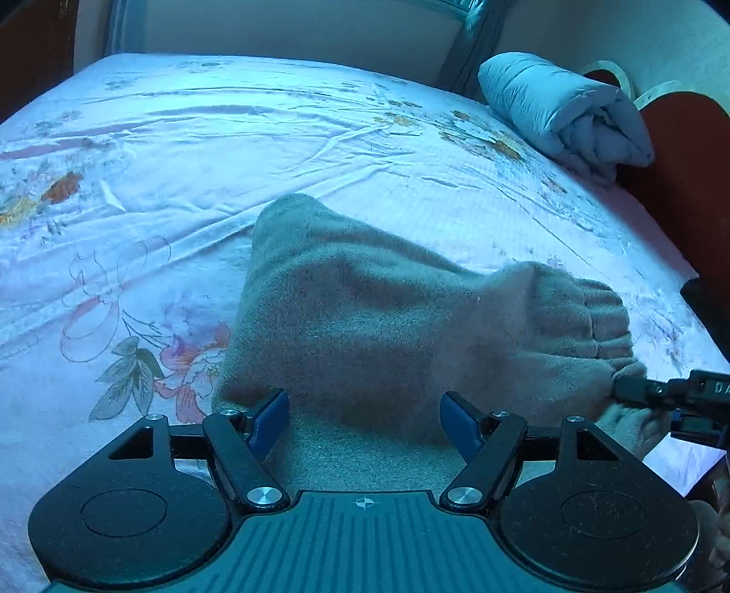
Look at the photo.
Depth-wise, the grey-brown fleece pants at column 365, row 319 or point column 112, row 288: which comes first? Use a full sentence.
Of the grey-brown fleece pants at column 365, row 319 and point column 112, row 288, nearest the camera position is the grey-brown fleece pants at column 365, row 319.
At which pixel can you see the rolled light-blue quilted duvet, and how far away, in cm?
column 566, row 119, 71.0 cm
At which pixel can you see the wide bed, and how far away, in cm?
column 192, row 151, 34.5 cm
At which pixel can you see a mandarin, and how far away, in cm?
I can't spot any mandarin.
